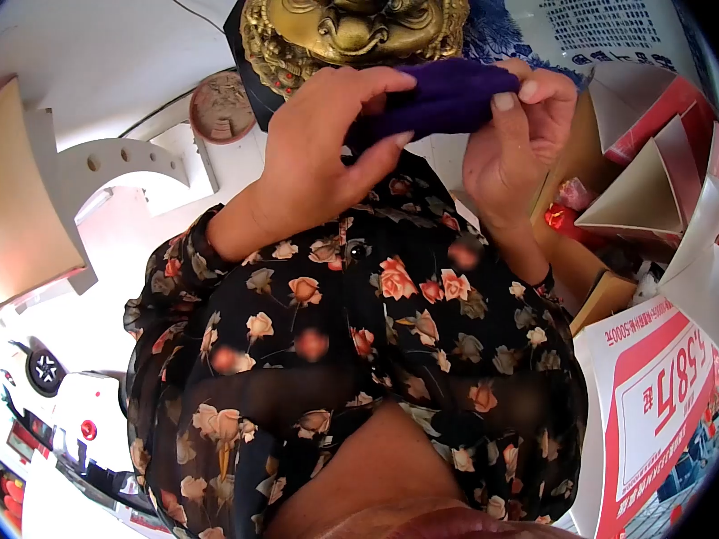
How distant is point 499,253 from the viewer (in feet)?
0.768

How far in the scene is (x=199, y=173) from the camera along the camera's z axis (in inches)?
45.68

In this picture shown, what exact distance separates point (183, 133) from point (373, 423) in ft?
4.720

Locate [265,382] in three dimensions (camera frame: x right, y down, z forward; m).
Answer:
(-0.058, 0.071, 0.157)

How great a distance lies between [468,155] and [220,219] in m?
0.215

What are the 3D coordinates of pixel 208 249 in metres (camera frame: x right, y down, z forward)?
(-0.128, -0.016, 0.210)

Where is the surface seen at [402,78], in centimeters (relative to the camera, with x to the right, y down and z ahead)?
(2.5, -10.1, 12.1)

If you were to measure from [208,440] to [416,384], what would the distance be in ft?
0.473

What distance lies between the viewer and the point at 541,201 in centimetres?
70.1

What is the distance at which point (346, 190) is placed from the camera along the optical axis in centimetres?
17.1

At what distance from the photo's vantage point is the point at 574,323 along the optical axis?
0.495 metres

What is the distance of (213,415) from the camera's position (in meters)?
0.148

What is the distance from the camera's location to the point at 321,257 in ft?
0.684

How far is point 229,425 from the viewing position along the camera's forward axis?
14.4 centimetres

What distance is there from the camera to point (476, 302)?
18.8 cm
